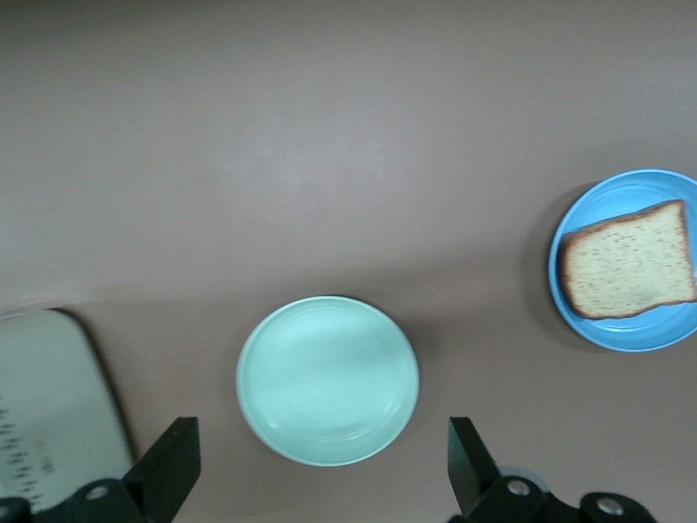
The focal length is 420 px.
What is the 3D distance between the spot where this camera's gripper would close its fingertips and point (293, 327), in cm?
31.6

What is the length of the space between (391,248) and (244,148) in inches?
7.62

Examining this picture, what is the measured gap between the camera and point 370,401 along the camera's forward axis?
1.600 feet

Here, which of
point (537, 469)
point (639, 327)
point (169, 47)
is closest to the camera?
point (169, 47)

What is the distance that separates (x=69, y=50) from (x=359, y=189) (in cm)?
34.0

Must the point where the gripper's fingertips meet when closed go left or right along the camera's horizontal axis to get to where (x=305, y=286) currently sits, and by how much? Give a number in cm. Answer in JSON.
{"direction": "left", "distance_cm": 4.2}

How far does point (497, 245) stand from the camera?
468 millimetres

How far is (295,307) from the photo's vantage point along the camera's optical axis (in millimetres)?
467

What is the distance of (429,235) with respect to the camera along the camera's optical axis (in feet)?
1.53

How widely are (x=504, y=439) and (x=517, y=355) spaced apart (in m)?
0.10

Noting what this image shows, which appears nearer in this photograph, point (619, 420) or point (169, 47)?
point (169, 47)

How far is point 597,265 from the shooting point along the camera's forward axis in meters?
0.45

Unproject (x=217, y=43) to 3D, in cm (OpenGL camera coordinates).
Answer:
(-14.2, 23.5, -44.1)

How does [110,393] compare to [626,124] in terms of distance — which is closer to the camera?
[626,124]

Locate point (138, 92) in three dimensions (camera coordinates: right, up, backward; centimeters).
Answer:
(-22.8, 18.6, -44.8)

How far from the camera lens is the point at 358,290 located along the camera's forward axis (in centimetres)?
47.6

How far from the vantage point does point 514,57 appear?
0.44 meters

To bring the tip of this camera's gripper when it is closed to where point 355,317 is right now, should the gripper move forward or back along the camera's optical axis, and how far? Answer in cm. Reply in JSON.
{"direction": "forward", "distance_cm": 30.7}

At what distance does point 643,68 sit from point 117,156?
1.873 feet

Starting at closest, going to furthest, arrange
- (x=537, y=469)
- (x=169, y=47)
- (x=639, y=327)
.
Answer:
(x=169, y=47) < (x=639, y=327) < (x=537, y=469)

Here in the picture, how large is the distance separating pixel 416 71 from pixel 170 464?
0.43m

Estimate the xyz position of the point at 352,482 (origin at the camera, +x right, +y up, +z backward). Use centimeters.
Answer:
(0.0, -26.1, -50.8)

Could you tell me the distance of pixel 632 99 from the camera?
446 mm

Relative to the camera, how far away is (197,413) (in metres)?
0.50

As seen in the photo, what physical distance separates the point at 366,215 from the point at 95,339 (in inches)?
13.57

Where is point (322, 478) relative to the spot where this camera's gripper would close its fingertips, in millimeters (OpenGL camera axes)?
(-25, -195, -344)

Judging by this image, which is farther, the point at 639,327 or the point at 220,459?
the point at 220,459
